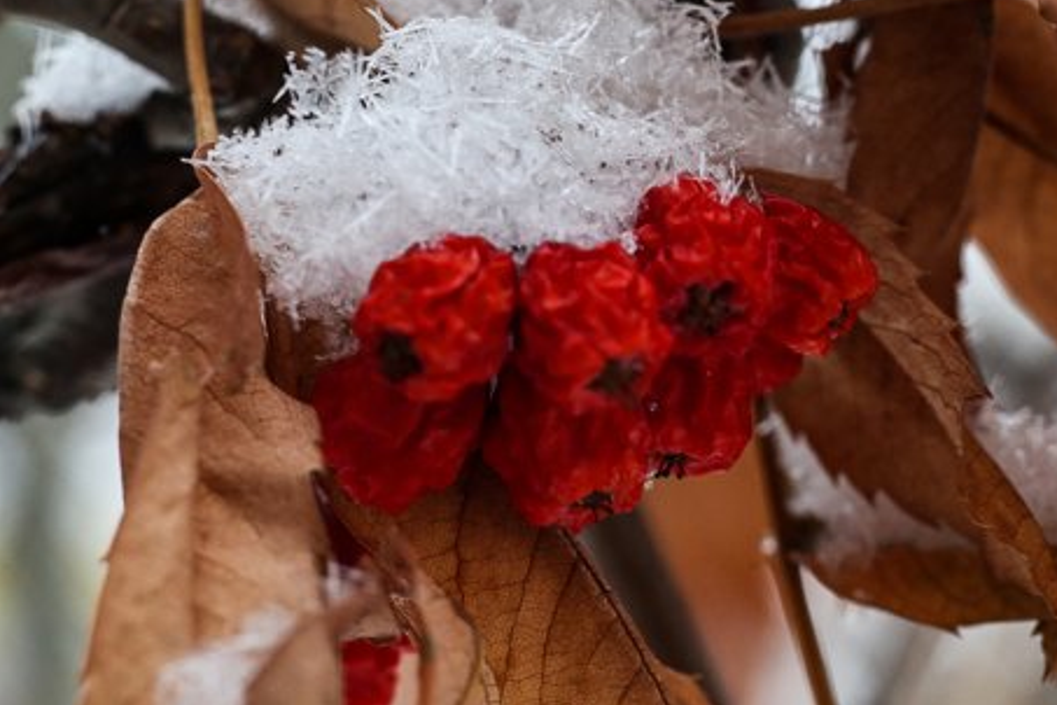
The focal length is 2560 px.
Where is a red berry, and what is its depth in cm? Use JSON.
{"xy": [705, 264], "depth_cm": 11.8}
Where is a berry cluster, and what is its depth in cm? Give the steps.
Pixel: (586, 353)
Endpoints: (325, 433), (871, 269)
Apparent size = √((871 - 325)² + (433 - 269)²) = 570 px
Physical size ≈ 2.6 cm
Distance from the camera = focal length × physical size / apparent size = 2560 × 2.6 / 570 = 11.7 cm
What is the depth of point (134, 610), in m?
0.106
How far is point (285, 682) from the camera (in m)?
0.103
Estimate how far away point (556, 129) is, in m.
0.123
